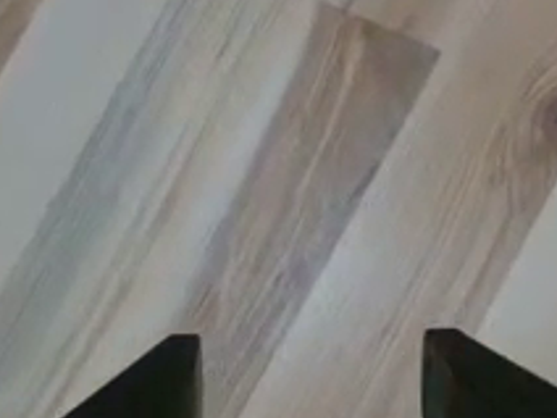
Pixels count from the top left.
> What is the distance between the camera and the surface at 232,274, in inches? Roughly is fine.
10 inches
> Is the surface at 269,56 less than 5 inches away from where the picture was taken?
Nope
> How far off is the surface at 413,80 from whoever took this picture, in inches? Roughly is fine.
10 inches
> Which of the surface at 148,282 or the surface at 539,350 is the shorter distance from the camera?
The surface at 539,350
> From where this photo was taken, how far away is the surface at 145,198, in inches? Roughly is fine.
10 inches
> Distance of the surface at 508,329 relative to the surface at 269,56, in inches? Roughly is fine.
4 inches
